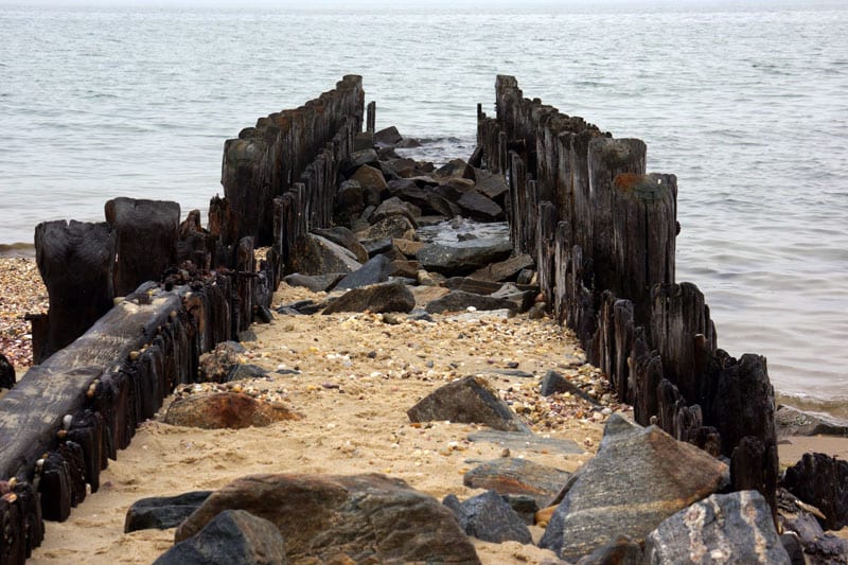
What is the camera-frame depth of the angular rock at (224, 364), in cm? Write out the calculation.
Edges: (198, 360), (244, 360)
Real size across the view: about 25.7 cm
Apparent size = 244 - 198 = 46 px
Focal length: about 1120 px
Distance from the camera = focal length * real size / apparent size = 1120 * 25.7 / 46 = 625.7 cm
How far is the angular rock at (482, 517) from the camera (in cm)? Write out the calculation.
Edges: (443, 501), (532, 541)
Real size across the view: about 34.2 cm
Apparent size = sqrt((532 - 443)^2 + (541 - 501)^2) = 98 px
Distance from the camera = focal length * real size / apparent size = 1120 * 34.2 / 98 = 390.9 cm
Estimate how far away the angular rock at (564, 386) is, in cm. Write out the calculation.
Edges: (540, 393), (598, 402)
Real size across the view: about 32.8 cm
Apparent size = sqrt((598 - 540)^2 + (402 - 393)^2) = 59 px
Distance from the camera = focal length * real size / apparent size = 1120 * 32.8 / 59 = 622.6 cm
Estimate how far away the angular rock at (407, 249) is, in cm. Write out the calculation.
Edges: (393, 241), (425, 246)
Real size across the view: about 33.3 cm
Apparent size = sqrt((425 - 393)^2 + (246 - 241)^2) = 32 px
Distance from the camera = focal length * real size / apparent size = 1120 * 33.3 / 32 = 1165.5 cm
